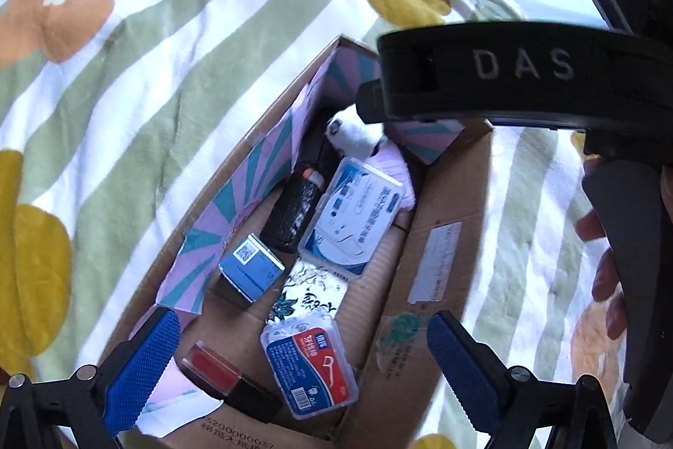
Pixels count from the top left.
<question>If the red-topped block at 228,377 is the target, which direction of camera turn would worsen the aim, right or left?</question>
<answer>Right.</answer>
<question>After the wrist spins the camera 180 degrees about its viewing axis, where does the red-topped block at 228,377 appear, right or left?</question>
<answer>Right.</answer>
